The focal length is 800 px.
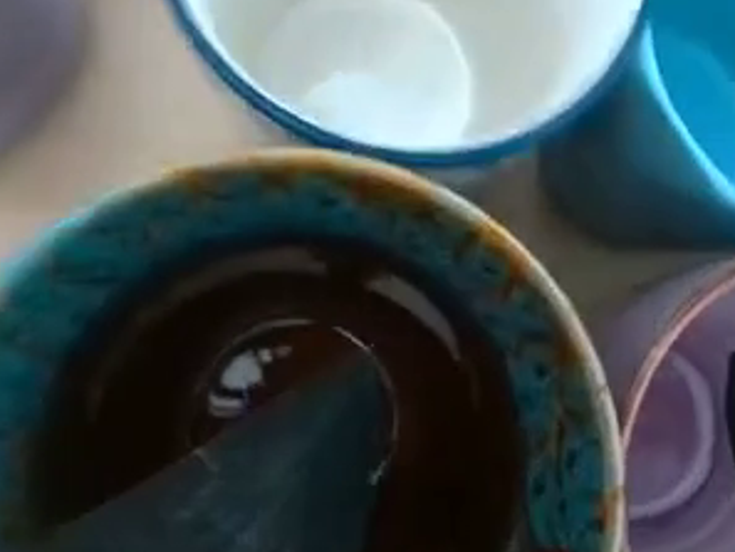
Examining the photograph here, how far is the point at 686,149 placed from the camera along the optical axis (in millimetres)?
145

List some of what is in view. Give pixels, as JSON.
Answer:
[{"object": "dark mug", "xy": [139, 402]}]

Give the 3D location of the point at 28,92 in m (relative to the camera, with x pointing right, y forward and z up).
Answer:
(-0.086, 0.216, 0.047)

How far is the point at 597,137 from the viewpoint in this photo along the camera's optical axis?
0.595 ft

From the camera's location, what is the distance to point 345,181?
12.3cm

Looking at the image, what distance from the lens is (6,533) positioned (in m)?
0.132

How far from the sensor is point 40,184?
0.759 ft

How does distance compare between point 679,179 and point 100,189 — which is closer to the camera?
point 679,179

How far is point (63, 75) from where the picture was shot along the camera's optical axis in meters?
0.231

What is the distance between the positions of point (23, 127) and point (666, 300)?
0.574 feet

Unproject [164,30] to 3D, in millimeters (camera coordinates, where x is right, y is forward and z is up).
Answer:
(-58, 237, 71)

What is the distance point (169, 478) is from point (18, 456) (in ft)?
0.243

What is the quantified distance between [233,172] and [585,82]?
0.204ft

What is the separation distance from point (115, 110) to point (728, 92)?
179 mm

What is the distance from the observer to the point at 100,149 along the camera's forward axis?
233mm

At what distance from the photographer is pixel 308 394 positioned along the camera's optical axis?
9.1 centimetres
